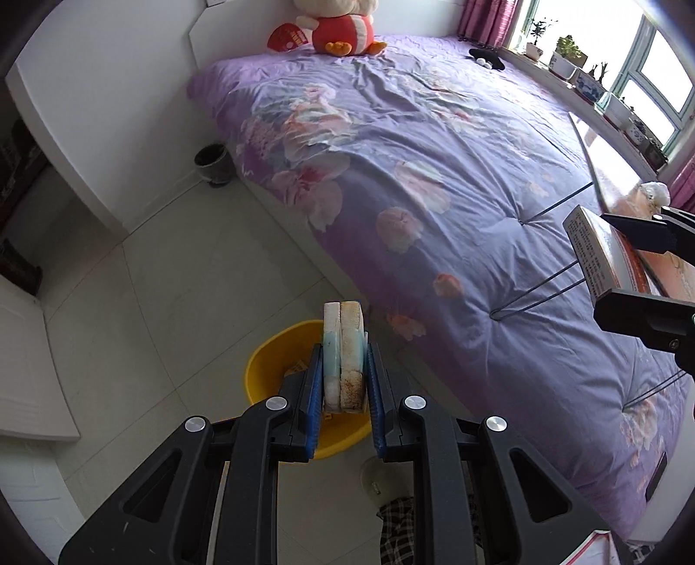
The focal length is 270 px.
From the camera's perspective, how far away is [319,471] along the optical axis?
25.74 inches

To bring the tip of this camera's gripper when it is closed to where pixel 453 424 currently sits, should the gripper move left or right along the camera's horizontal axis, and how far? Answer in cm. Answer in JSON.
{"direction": "right", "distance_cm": 3.2}

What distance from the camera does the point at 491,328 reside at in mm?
380

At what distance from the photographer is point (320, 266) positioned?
883 mm

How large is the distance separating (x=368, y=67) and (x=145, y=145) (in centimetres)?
89.5

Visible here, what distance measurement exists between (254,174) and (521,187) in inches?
25.94

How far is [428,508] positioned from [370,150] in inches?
21.40

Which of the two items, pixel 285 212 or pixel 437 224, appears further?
pixel 285 212

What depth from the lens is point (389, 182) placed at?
431 millimetres

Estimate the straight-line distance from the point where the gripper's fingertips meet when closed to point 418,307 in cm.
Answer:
29.4

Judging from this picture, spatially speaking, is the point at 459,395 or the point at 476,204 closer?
the point at 459,395

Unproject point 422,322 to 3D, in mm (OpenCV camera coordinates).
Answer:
(120, 57, 409)

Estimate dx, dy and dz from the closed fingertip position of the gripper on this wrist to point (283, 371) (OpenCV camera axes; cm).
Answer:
(-14.6, 16.2, 45.5)

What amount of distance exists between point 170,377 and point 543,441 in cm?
104.4

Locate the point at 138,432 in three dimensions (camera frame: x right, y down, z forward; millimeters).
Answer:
(-757, 530, 636)

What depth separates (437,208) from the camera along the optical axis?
426 millimetres

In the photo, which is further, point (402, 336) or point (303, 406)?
point (402, 336)

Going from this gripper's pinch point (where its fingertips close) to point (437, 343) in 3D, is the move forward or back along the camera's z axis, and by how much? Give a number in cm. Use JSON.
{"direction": "forward", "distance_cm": 27.1}

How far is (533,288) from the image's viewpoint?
386 mm

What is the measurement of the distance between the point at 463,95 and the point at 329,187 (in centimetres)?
72.2

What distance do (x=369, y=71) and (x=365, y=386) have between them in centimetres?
92.3

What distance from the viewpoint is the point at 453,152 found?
1.710ft

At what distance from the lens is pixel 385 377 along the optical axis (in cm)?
9.1

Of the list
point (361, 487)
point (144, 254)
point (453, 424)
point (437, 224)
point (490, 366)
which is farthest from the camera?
point (144, 254)

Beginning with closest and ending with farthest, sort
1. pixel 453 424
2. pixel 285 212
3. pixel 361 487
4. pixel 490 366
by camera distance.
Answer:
pixel 453 424 → pixel 490 366 → pixel 361 487 → pixel 285 212

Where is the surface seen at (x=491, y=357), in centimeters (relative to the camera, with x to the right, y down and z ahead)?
(22.3, 10.9, 35.5)

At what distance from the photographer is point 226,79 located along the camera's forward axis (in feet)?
1.841
